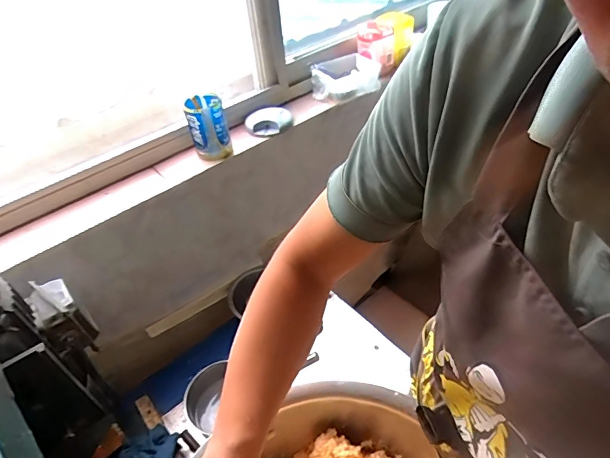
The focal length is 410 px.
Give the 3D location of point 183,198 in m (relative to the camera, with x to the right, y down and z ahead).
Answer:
(-0.269, -0.068, 0.910)

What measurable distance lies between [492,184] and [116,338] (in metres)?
0.949

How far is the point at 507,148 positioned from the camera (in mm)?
252

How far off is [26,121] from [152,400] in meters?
0.672

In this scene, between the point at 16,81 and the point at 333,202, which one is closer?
the point at 333,202

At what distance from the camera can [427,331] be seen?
0.540m

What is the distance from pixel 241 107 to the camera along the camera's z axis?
1.019 meters

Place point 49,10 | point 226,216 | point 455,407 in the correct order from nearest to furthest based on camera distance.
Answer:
1. point 455,407
2. point 49,10
3. point 226,216

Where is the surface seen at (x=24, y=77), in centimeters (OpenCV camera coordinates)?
(-47.2, -25.4, 69.4)

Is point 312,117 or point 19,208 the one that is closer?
point 19,208

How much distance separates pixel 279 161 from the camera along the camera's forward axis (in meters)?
1.037

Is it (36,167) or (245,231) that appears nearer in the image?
(36,167)

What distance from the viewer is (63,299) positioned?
0.654m

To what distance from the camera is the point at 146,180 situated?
0.918m

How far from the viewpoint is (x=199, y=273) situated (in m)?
1.047

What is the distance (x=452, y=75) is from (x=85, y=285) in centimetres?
85.2

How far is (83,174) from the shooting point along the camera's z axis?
2.802ft

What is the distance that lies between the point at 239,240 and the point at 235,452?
722mm

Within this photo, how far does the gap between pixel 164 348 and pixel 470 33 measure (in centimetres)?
103.2

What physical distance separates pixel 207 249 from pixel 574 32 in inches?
36.13

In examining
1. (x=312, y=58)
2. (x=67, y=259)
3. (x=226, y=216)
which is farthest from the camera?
(x=312, y=58)

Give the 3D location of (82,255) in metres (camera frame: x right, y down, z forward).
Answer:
(-0.449, 0.053, 0.833)

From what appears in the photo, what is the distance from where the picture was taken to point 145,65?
0.888m
